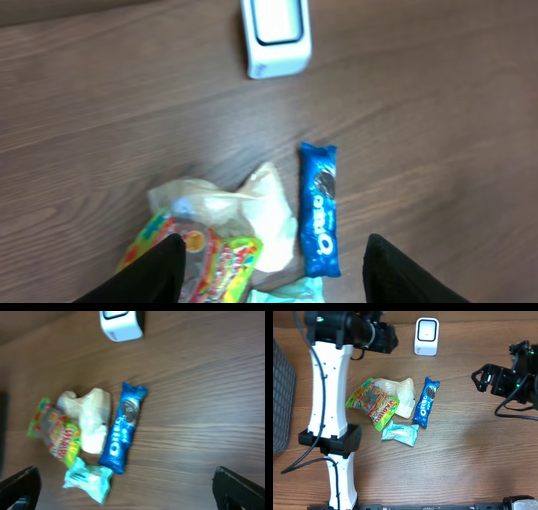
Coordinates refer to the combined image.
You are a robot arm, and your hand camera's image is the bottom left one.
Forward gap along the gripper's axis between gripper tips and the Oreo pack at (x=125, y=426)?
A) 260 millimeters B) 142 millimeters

A

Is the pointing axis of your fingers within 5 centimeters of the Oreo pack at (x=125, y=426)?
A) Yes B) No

B

